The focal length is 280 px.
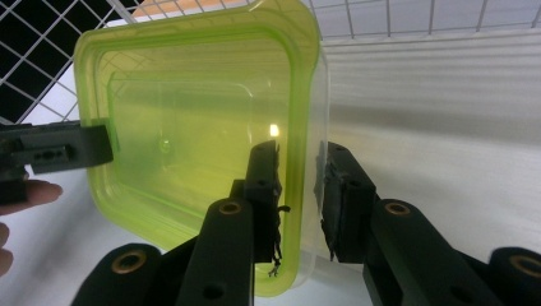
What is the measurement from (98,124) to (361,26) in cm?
19.5

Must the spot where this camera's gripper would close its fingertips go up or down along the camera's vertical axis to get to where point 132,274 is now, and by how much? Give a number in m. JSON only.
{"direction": "down", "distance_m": 0.017}

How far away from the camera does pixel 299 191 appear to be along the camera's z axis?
0.285 feet

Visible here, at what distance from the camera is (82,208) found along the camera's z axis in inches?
10.20

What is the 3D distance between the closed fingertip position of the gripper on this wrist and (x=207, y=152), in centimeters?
7.3

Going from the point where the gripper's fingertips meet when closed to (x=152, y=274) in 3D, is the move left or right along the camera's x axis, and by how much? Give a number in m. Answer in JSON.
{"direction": "left", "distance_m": 0.031}

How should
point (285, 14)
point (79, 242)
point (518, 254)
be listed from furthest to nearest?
point (79, 242)
point (285, 14)
point (518, 254)

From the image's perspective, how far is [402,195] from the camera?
139 mm

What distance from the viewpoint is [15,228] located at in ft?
0.94

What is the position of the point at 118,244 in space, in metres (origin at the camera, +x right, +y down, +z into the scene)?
(-0.121, 0.073, 0.219)

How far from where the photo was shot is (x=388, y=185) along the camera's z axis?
144 millimetres

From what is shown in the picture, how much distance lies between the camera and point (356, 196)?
0.239 ft

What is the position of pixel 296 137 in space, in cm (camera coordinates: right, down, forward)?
(0.8, -0.5, 8.7)

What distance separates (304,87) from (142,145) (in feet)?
0.43

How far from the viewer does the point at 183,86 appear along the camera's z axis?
0.549 ft

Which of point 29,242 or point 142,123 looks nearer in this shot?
point 142,123

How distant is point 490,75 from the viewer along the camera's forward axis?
0.492 ft

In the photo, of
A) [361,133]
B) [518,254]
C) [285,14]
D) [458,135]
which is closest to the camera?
[518,254]

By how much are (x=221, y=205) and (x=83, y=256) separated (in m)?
0.22

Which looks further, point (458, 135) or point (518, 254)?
point (458, 135)

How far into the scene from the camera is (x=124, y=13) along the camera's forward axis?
0.30 metres

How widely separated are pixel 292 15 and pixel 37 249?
311mm

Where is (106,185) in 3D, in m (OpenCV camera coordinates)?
(-0.102, 0.020, 0.172)

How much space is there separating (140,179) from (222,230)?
0.14 m

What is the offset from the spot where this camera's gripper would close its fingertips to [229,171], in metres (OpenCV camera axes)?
(-0.033, 0.005, 0.052)

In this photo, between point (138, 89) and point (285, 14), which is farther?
point (138, 89)

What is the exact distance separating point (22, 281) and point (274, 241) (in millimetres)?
285
